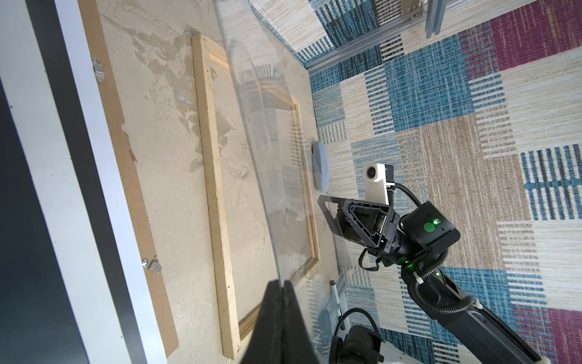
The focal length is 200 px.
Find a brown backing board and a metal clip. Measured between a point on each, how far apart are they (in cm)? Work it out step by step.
Brown backing board: pixel (94, 19), depth ≈ 20.9 cm
Metal clip: pixel (100, 75), depth ≈ 20.6 cm
Gap across the image ≈ 5.6 cm
Depth gap = 20.9 − 20.6 = 0.3 cm
Total distance = √(gap across the image² + depth gap²) = √(5.6² + 0.3²) = 5.6 cm
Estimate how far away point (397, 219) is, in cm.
33.0
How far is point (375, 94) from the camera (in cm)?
68.3
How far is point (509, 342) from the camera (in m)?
0.30
